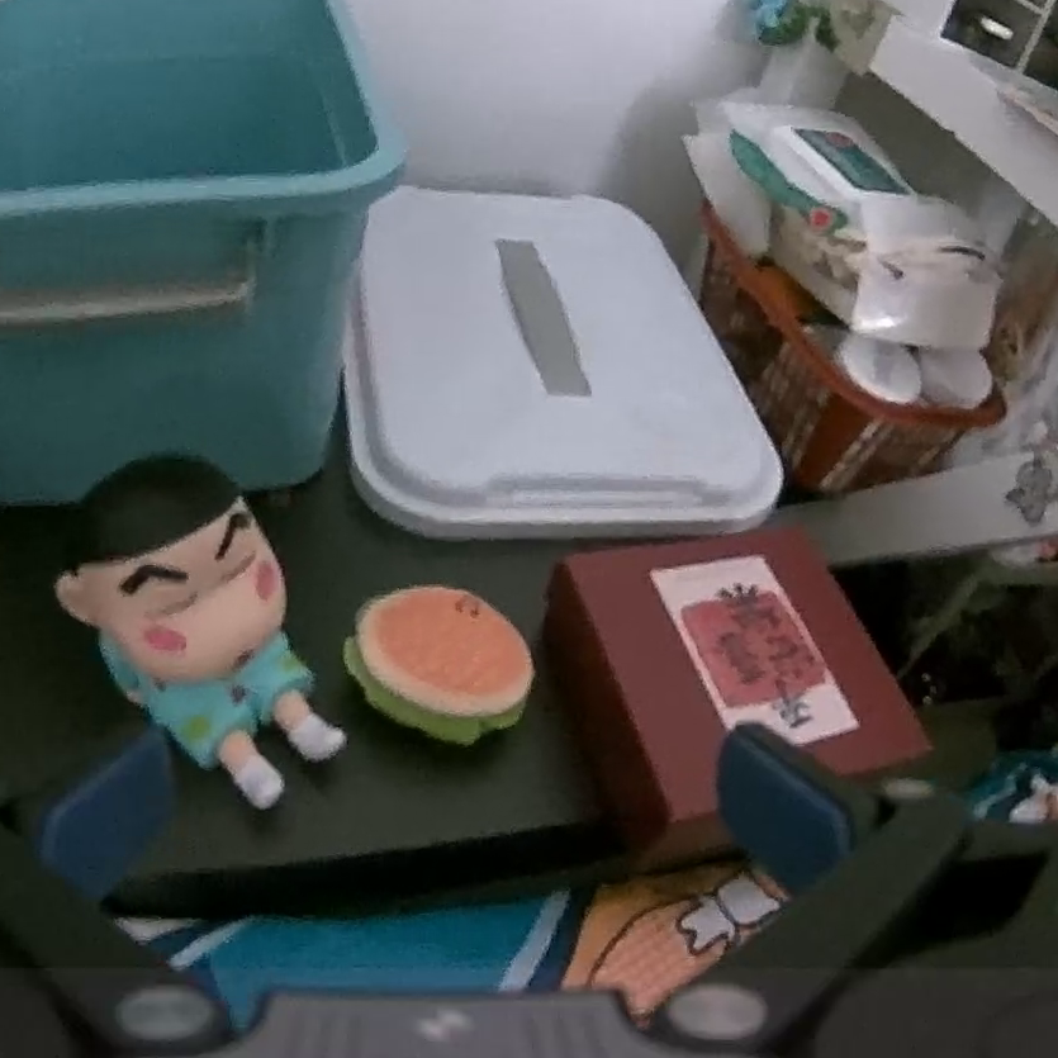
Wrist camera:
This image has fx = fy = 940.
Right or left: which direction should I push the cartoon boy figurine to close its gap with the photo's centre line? Right.
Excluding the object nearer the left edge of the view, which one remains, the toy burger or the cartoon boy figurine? The toy burger.
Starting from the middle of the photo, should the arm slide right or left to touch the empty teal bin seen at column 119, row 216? Left.
